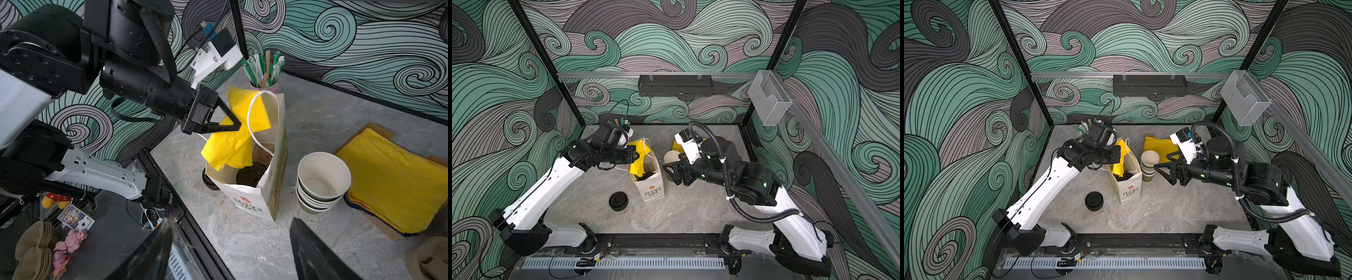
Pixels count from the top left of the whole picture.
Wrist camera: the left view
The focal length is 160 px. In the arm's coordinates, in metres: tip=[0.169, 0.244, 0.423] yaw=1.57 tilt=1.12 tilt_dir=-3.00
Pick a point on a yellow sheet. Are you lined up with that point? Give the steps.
Yellow sheet: pixel (230, 147)
Where the gripper would land if lowered straight down: (270, 255)
Gap right in the picture ≈ -0.034 m
Gap up in the picture ≈ 0.147 m
Picture right, in the arm's axes = (cos(yaw), sin(yaw)) = (cos(1.57), sin(1.57)) = (0.001, 1.000)
Picture up, in the arm's axes = (-sin(yaw), cos(yaw)) = (-1.000, 0.001)
Move = gap right × picture right + gap up × picture up = -0.034 × (0.001, 1.000) + 0.147 × (-1.000, 0.001) = (-0.147, -0.034) m
Goal = tip + move = (0.169, 0.244) + (-0.147, -0.034) = (0.022, 0.210) m
Length of the move = √((-0.147)² + (-0.034)²) = 0.151 m
Lined up (within 0.02 m)? 0.151 ≥ 0.02, so no
